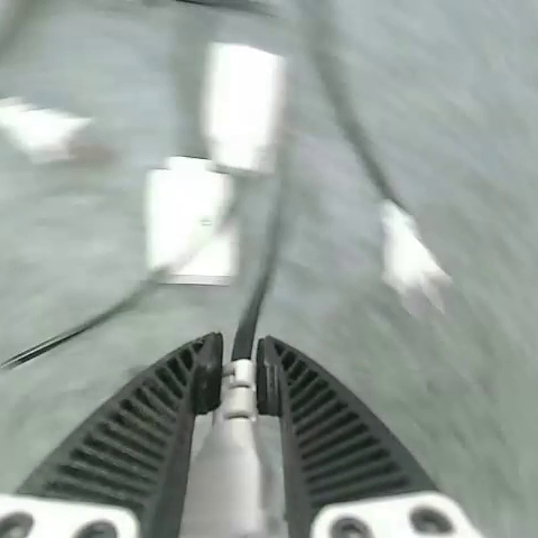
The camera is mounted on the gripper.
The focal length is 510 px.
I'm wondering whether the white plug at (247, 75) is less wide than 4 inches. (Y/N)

Y

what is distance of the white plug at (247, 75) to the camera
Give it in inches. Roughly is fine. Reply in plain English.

About 10 inches.

